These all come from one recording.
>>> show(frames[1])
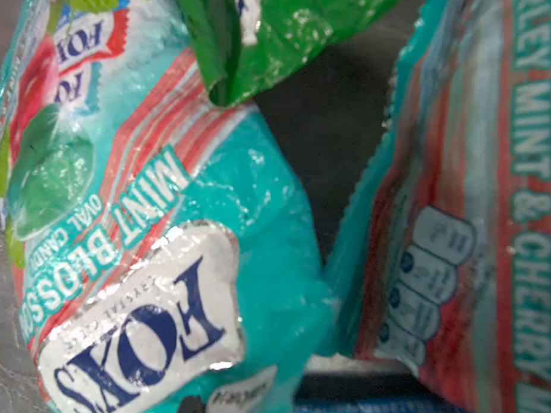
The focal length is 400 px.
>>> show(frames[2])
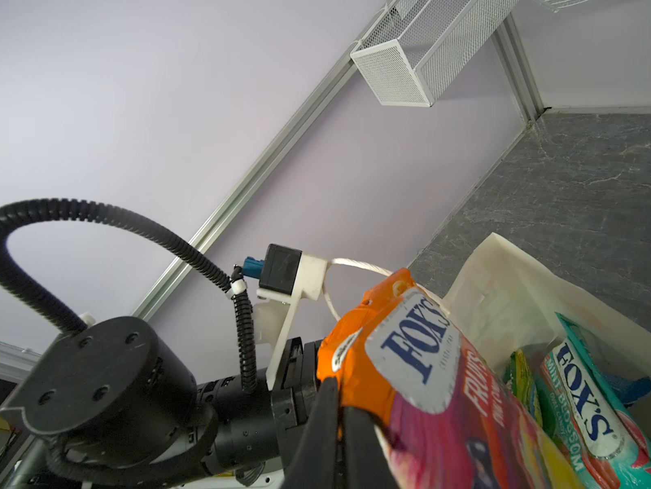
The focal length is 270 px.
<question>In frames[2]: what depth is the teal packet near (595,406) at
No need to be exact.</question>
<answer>Around 210mm.</answer>
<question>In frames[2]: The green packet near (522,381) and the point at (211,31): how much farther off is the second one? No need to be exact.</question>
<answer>Around 122mm.</answer>
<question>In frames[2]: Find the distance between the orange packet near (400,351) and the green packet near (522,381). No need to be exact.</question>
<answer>Around 290mm.</answer>
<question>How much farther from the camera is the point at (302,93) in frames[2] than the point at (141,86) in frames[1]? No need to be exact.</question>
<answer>386mm.</answer>
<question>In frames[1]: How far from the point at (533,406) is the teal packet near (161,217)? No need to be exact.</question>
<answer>Around 77mm.</answer>
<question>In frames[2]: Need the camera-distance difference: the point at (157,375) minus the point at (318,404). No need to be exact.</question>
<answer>Around 83mm.</answer>
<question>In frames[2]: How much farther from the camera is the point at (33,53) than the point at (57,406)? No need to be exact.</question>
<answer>Around 234mm.</answer>
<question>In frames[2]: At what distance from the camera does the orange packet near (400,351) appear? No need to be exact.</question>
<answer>Around 92mm.</answer>
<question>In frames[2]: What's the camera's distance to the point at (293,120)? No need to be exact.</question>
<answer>Around 469mm.</answer>
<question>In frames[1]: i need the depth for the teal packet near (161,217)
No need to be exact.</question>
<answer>Around 84mm.</answer>
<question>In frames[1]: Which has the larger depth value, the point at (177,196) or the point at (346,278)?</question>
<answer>The point at (346,278).</answer>
